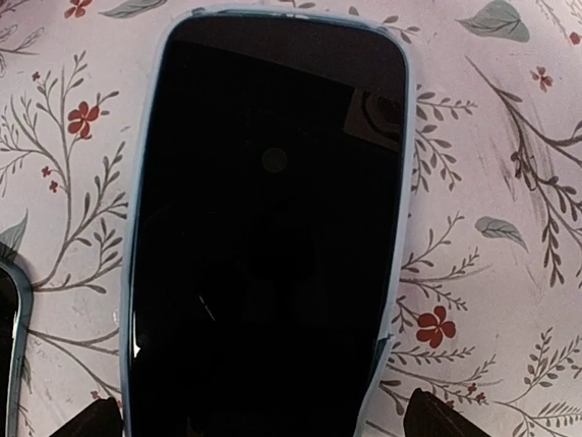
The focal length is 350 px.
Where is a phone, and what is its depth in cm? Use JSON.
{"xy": [271, 204], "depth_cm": 9.2}
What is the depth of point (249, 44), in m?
0.088
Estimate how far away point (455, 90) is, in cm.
9.3
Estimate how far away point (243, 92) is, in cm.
8.9
